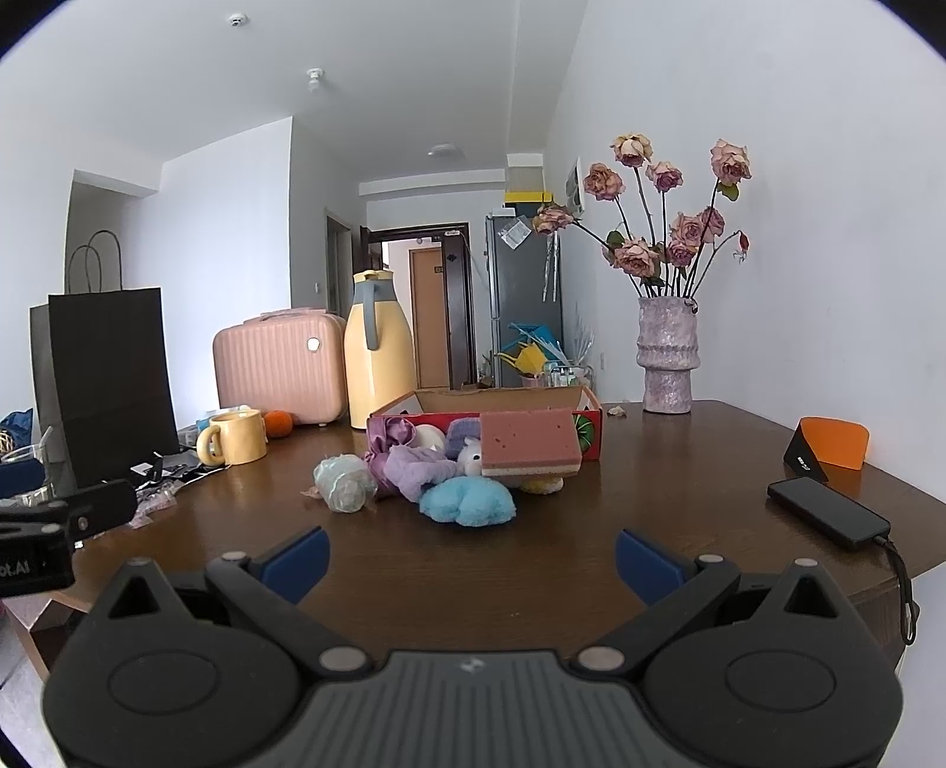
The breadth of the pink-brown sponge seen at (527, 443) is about 99 mm.
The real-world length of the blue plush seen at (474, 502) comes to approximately 93 mm.
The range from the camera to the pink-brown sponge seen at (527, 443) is 446 mm.
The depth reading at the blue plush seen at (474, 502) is 404 mm.
